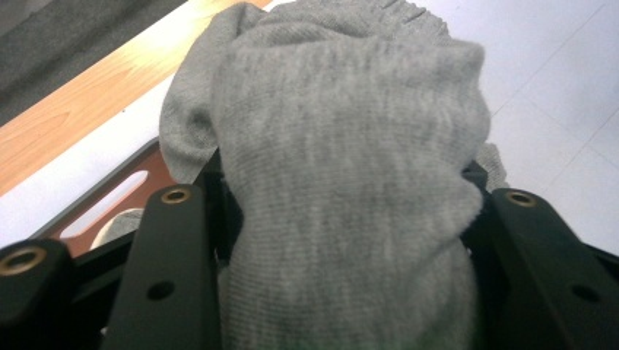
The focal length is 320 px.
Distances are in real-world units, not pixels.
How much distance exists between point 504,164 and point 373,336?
1.137ft

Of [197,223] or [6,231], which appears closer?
[197,223]

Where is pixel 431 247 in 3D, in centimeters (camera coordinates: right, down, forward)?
(2.6, 1.6, 6.8)

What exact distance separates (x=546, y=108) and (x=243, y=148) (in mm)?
414

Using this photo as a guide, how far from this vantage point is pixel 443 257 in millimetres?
71

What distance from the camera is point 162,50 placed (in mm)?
404

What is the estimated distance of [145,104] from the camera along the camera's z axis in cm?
36.7

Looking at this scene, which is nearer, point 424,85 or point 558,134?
point 424,85

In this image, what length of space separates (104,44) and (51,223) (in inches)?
49.19

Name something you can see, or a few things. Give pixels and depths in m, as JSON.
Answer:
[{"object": "ribbed fabric", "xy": [343, 183], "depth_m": 0.069}]

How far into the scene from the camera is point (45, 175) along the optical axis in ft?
1.13

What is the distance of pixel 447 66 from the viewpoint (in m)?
0.08

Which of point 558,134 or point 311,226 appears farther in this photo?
point 558,134

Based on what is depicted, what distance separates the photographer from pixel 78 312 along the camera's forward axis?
0.215 ft

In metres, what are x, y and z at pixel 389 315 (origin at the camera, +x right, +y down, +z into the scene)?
(0.016, 0.029, 0.065)

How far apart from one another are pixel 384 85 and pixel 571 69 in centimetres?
43.9

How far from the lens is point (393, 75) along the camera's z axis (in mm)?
77

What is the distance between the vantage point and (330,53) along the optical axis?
0.08 m
